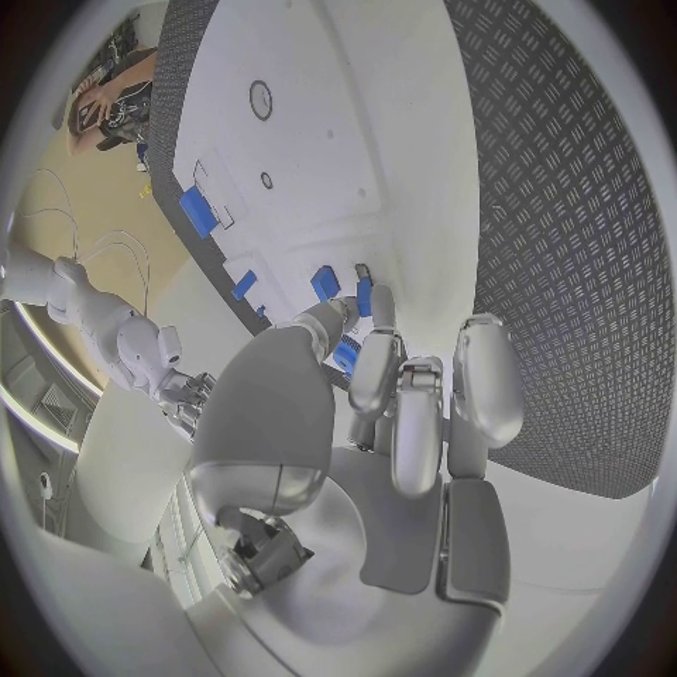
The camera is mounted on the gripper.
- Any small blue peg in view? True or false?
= True.
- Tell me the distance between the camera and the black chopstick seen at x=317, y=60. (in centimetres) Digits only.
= Not in view.
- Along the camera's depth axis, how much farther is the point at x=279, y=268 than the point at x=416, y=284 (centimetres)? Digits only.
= 9.2
